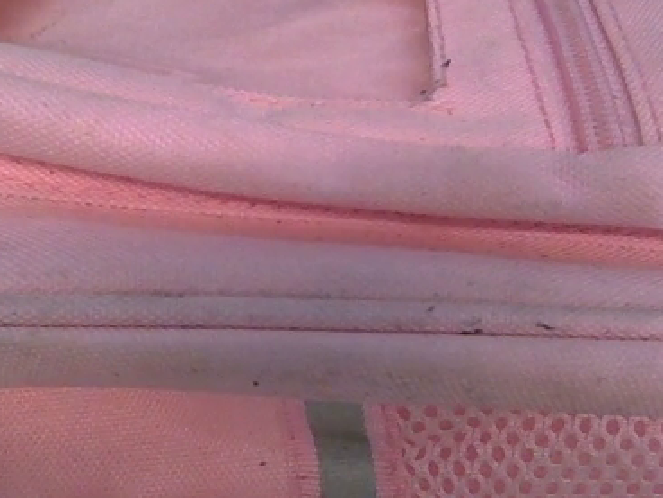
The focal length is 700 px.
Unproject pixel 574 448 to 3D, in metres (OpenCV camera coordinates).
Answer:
(0.036, 0.030, 0.102)

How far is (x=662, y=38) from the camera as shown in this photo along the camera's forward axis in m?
0.12

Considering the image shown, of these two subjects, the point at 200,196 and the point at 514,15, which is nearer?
the point at 200,196

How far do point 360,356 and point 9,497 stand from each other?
0.05 meters

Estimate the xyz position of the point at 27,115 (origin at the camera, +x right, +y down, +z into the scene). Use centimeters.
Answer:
(-4.1, -1.8, 9.7)

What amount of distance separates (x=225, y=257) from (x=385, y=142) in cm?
2.8

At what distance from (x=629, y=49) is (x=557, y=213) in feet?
0.12

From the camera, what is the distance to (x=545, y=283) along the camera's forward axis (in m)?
0.10

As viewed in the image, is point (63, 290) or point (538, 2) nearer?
point (63, 290)

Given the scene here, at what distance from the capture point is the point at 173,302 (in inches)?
3.61

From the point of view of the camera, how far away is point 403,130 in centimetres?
10.4

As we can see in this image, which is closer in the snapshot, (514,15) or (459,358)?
(459,358)

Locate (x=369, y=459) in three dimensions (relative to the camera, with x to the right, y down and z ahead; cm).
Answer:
(0.6, 3.1, 10.1)

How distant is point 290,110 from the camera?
0.10 meters

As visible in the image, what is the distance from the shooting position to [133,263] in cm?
9.5

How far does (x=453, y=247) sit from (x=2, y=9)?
0.10m

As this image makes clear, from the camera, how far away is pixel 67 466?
9.6 centimetres

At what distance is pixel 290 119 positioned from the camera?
0.336 ft

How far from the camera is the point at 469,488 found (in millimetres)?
101

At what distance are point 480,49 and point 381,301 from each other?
53mm

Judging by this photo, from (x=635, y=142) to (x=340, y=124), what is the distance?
0.143 ft
